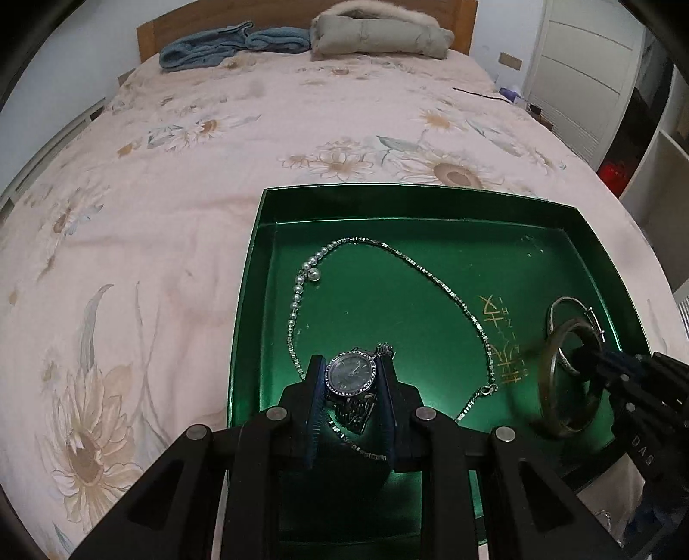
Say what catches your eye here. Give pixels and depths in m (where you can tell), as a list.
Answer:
- wide bed (181, 181): 0.226 m
- crumpled blue blanket (228, 43)
- folded grey-beige coat (379, 30)

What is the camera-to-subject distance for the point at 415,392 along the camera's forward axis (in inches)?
3.60

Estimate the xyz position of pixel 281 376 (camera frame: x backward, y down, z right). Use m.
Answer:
(-0.132, 0.044, -0.036)

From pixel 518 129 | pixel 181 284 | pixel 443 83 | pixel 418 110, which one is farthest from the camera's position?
pixel 443 83

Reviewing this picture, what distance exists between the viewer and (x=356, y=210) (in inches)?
7.61

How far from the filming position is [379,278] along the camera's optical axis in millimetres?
170

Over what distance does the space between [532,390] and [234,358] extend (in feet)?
0.56

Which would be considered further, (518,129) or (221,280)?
(518,129)

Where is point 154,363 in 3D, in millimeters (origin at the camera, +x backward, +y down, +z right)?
(-125, 43, -119)

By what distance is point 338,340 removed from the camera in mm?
146

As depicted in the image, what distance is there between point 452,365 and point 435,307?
39mm

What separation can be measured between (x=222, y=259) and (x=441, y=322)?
0.15 metres

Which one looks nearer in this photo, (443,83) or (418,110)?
(418,110)

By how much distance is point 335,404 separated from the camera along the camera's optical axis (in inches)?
4.53

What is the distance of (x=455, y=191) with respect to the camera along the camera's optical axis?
183mm

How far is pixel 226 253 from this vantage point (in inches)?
6.78

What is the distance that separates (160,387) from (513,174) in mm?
409

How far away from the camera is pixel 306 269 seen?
168 millimetres
